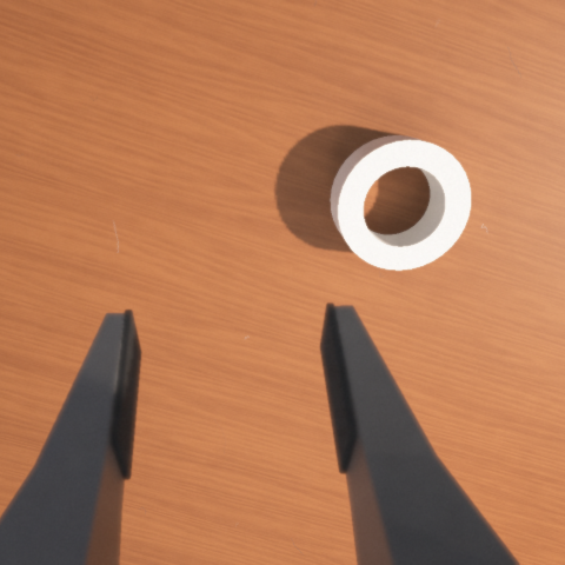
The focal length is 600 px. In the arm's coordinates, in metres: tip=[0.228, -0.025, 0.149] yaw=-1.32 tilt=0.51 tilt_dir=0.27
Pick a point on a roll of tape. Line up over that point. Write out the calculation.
Roll of tape: pixel (436, 218)
Where the gripper would land: (228, 198)
Offset right in the image ≈ 0.083 m
Offset up in the image ≈ -0.008 m
Image right, in the arm's axes = (cos(yaw), sin(yaw)) = (cos(-1.32), sin(-1.32)) = (0.248, -0.969)
Image up, in the arm's axes = (-sin(yaw), cos(yaw)) = (0.969, 0.248)
Move = offset right × image right + offset up × image up = 0.083 × (0.248, -0.969) + (-0.008) × (0.969, 0.248) = (0.013, -0.082) m
New position = tip + move = (0.228, -0.025) + (0.013, -0.082) = (0.241, -0.107) m
Distance to move = √(0.013² + (-0.082)²) = 0.083 m
Lined up before the move (within 0.02 m)? 0.083 ≥ 0.02, so no
